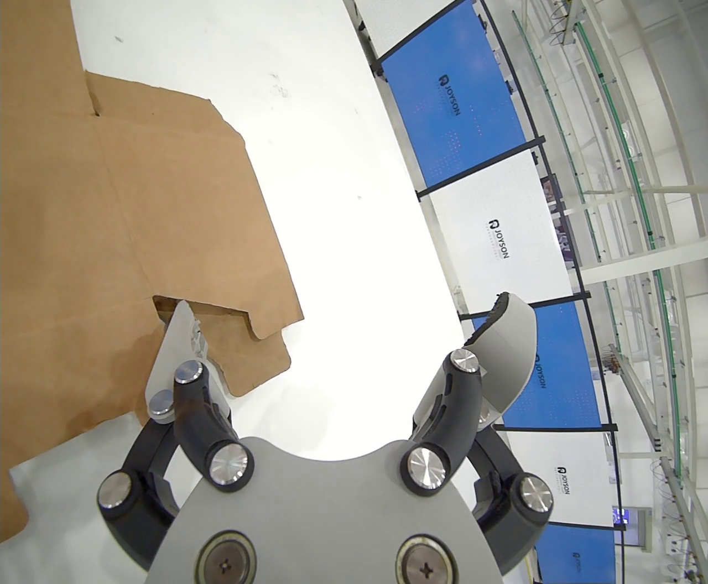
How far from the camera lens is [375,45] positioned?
2.58 m

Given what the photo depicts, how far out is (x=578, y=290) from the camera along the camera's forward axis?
2.29 m

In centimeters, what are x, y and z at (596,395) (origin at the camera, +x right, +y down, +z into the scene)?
(264.4, 106.9, 241.0)

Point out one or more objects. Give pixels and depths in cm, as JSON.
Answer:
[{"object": "carton", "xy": [112, 211], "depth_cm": 11.7}]

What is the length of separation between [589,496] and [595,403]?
115.5cm

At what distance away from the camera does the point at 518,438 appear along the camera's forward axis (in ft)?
9.61

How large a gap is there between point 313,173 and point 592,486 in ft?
14.05

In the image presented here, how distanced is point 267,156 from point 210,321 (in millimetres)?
141

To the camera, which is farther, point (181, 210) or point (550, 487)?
point (550, 487)

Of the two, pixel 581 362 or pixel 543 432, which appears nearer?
pixel 581 362

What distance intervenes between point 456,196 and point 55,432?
3062mm

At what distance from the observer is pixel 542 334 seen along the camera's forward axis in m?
2.55

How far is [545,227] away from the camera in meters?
2.29

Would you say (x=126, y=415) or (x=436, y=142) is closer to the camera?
(x=126, y=415)

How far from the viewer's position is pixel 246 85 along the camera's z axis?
0.21 metres

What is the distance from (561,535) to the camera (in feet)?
8.91

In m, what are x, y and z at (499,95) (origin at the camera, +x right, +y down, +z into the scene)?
(1.469, -1.704, 2.163)

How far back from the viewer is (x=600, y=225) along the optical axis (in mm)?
3360
